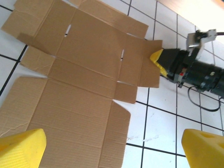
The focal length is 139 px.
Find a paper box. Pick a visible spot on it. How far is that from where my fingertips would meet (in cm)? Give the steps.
Where the fingertips would meet: at (113, 135), depth ≈ 9.4 cm
Paper box: at (80, 80), depth ≈ 29.9 cm
Forward = object depth - fingertip depth = 29.9 - 9.4 = 20.5 cm
Right of the fingertips ≈ -6.7 cm
Down from the fingertips ≈ -4.3 cm
Straight-line distance = sqrt(forward^2 + right^2 + down^2) = sqrt(20.5^2 + (-6.7)^2 + (-4.3)^2) = 22.0 cm
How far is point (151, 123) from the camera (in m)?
0.339
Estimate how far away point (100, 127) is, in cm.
28.6
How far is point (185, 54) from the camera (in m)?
0.308
